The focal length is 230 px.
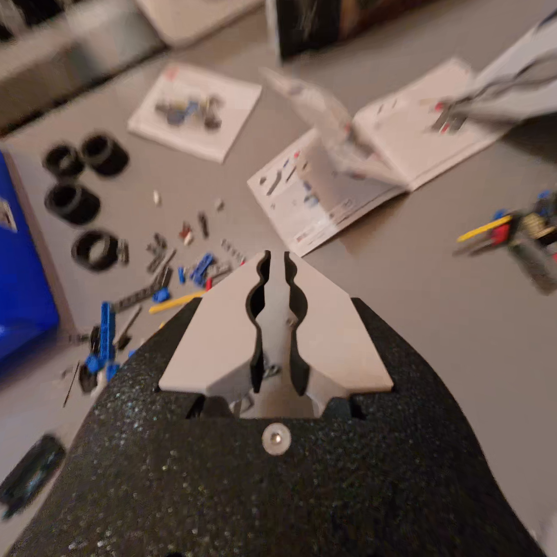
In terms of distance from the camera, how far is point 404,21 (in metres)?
0.278

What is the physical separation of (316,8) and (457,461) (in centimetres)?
37.0

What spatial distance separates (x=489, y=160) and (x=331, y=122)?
0.569ft

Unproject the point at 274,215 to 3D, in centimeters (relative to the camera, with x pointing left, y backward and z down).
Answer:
(0.4, -23.5, -6.3)

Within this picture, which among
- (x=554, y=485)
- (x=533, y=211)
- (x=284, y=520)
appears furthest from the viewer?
(x=533, y=211)

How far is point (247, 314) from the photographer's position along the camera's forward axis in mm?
88

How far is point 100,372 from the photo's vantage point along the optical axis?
0.688ft

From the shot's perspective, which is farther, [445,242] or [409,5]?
[409,5]

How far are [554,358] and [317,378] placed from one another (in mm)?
230

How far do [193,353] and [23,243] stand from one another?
299mm

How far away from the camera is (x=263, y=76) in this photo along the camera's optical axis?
0.924 feet

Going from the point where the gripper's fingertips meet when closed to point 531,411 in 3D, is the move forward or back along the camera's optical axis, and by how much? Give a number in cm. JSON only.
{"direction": "forward", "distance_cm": 1.9}

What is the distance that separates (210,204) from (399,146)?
0.202 m

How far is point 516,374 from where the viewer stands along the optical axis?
178mm

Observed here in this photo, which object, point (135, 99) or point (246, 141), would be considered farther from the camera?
point (135, 99)

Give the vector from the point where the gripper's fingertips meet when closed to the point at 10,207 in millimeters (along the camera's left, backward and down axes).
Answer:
(292, -102, -63)

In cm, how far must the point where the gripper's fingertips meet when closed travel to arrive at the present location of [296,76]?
25.7

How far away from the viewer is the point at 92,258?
9.63 inches

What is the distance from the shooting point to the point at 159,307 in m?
0.219

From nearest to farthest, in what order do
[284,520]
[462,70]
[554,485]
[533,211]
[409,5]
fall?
[284,520], [554,485], [533,211], [462,70], [409,5]

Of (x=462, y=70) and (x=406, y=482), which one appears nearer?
(x=406, y=482)

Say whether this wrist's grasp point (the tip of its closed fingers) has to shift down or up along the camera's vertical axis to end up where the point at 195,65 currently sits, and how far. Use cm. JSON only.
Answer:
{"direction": "up", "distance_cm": 25.7}

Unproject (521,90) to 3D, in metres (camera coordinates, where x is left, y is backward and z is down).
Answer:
(-0.201, -0.194, -0.155)

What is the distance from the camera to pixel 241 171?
0.829 ft

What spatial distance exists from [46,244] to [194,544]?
1.093ft

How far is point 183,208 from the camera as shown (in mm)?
249

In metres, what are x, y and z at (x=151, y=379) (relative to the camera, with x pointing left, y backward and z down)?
(0.036, -0.066, 0.028)
